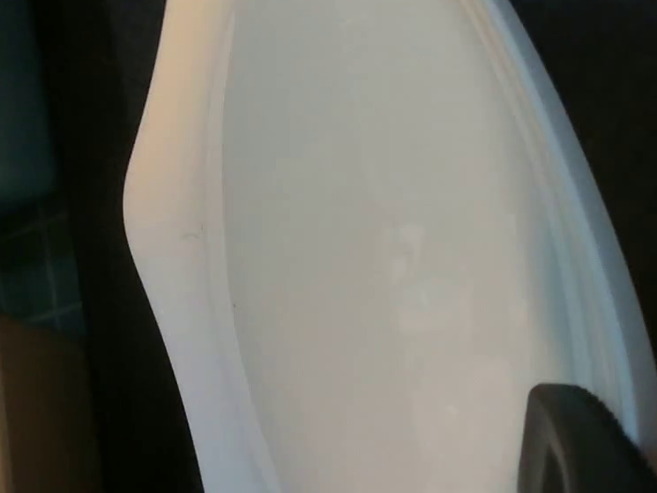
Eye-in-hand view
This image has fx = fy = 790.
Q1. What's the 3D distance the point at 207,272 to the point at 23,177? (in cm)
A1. Roughly 15.9 centimetres

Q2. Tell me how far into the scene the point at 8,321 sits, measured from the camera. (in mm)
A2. Roughly 318 millimetres

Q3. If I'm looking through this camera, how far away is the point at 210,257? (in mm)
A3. Roughly 252 millimetres

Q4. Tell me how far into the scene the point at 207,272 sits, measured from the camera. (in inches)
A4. Roughly 10.0 inches

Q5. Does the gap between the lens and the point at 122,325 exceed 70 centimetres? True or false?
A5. False

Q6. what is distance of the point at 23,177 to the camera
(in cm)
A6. Roughly 36.6 centimetres

